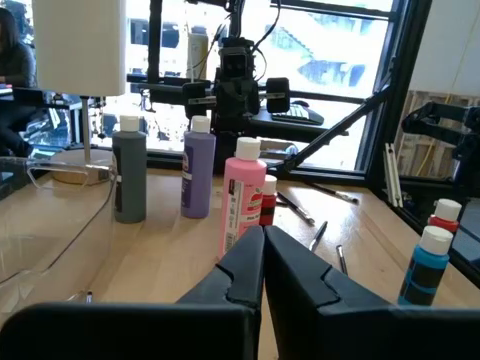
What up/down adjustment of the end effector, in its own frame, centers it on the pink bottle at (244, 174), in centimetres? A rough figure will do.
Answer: Down: 6 centimetres.
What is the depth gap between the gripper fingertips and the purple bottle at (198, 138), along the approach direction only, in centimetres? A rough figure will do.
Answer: About 38 centimetres.
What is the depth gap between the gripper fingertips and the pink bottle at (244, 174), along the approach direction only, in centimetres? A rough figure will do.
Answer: About 26 centimetres.
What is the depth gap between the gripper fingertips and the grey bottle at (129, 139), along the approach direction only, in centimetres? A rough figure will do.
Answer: About 35 centimetres.
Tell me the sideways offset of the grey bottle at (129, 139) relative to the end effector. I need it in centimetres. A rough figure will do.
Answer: Left: 15 centimetres.
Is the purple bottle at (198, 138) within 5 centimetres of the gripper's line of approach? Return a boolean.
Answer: False
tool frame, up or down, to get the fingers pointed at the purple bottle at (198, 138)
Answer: Down.
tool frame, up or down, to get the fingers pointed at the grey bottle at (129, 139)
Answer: Down.
